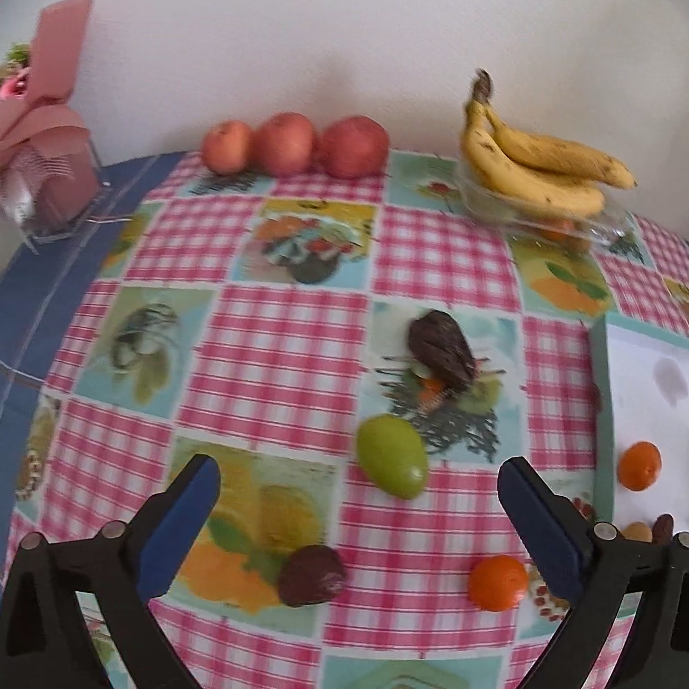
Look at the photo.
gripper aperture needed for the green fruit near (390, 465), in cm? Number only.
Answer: 4
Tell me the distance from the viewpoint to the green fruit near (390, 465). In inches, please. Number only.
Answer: 7
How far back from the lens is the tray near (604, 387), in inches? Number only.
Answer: 8
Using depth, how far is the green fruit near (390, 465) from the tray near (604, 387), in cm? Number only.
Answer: 17
